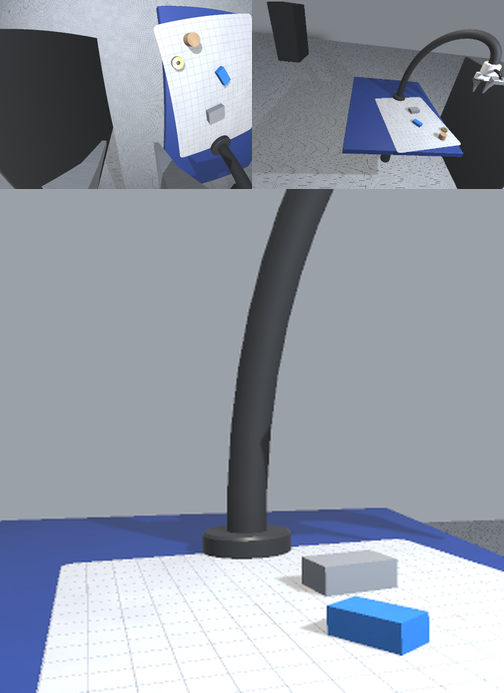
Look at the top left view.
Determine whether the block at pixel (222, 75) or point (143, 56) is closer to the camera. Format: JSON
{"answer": "block at pixel (222, 75)"}
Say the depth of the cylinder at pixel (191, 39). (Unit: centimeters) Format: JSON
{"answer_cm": 26.4}
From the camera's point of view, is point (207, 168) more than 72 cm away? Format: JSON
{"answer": false}
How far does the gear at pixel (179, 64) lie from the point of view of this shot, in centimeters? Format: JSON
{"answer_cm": 30.5}
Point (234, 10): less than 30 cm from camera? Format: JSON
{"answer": false}
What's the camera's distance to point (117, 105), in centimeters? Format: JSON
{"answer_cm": 110.9}
